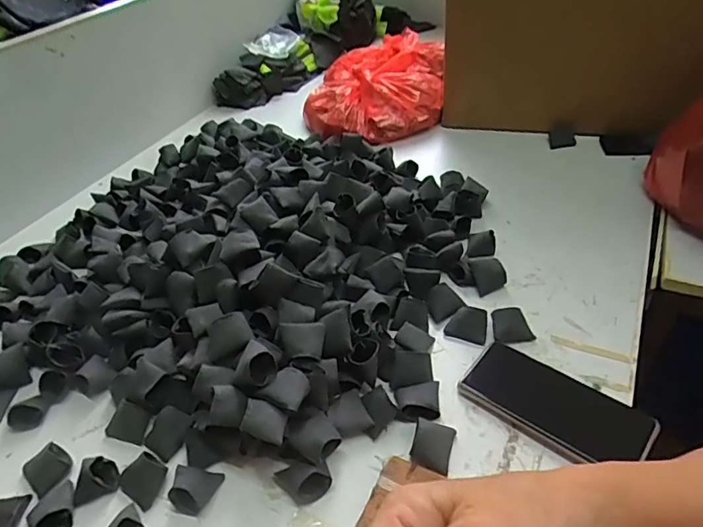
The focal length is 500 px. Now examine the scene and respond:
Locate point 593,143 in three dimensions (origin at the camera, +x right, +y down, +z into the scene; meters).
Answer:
(0.393, -0.195, 0.815)

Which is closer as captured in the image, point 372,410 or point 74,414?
point 372,410

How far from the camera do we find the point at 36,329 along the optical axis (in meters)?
0.563

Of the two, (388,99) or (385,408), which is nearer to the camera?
(385,408)

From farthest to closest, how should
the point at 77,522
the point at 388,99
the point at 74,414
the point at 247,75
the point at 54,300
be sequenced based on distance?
the point at 247,75 → the point at 388,99 → the point at 54,300 → the point at 74,414 → the point at 77,522

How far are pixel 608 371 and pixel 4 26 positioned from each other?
1992 mm

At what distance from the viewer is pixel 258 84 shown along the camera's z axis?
109.5cm

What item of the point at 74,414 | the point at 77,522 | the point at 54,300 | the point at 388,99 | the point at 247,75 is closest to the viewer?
the point at 77,522

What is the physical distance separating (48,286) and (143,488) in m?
0.356

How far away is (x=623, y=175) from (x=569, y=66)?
206 millimetres

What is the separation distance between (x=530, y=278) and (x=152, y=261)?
0.474 m

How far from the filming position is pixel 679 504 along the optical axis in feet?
0.780

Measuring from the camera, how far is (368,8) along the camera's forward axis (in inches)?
47.87

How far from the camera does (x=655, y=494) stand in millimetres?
237

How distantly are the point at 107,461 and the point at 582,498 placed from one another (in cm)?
40.8

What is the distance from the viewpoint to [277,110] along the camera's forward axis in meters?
1.058

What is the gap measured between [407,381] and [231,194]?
330 mm

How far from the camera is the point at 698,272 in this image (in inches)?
22.75

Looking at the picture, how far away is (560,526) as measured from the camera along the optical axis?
21.0 cm

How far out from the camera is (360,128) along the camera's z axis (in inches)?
35.42

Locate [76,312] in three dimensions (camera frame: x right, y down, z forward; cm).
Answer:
(-32.6, 5.8, 59.5)

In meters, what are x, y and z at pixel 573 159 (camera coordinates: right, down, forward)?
(0.354, -0.165, 0.800)

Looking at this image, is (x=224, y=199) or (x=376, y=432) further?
(x=224, y=199)
